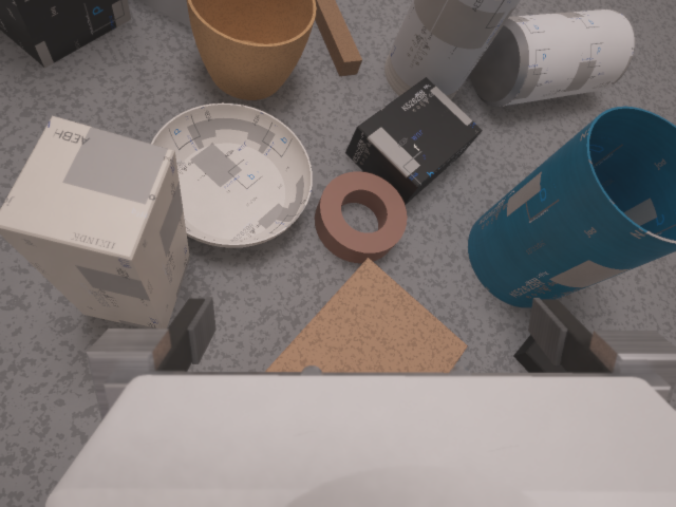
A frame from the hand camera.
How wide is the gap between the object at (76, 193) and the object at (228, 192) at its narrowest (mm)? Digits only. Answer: 5
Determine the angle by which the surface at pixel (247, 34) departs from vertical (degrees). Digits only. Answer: 20
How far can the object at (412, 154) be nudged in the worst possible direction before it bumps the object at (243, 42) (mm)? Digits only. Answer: 60
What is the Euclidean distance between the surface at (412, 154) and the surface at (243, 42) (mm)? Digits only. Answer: 128
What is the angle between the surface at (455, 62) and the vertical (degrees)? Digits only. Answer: 0
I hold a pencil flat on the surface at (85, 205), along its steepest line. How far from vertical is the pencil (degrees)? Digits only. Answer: 90
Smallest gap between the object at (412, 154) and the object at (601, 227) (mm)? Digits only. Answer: 44
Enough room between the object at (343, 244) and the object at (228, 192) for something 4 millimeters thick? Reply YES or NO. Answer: YES
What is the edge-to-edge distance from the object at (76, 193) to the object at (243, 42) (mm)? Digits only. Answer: 117
